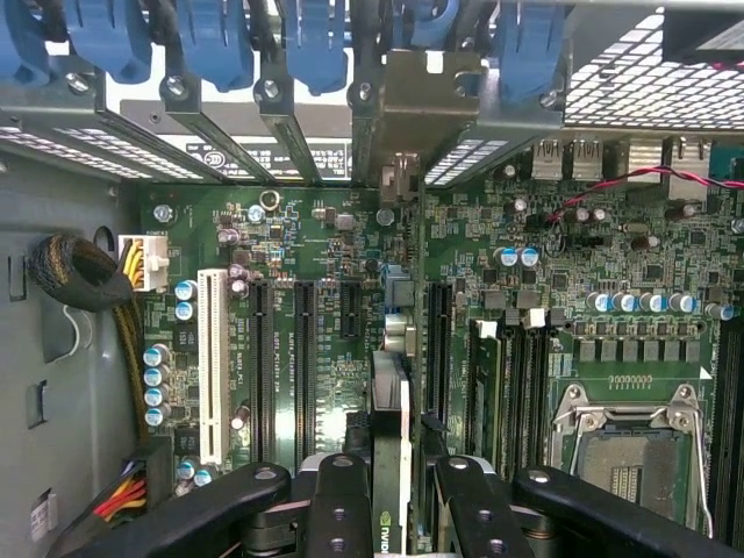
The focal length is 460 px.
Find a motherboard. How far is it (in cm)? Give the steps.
Position in the image: (562, 343)
Opposite edges: (145, 314), (717, 355)
Span in the image = √((717 - 145)² + (355 - 314)²) = 573 px
Physical span ≈ 27.2 cm
Distance = focal length × physical span / span in the image = 460 × 27.2 / 573 = 21.8 cm
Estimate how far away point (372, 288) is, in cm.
21.2
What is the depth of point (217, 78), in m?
0.091
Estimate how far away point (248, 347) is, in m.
0.209
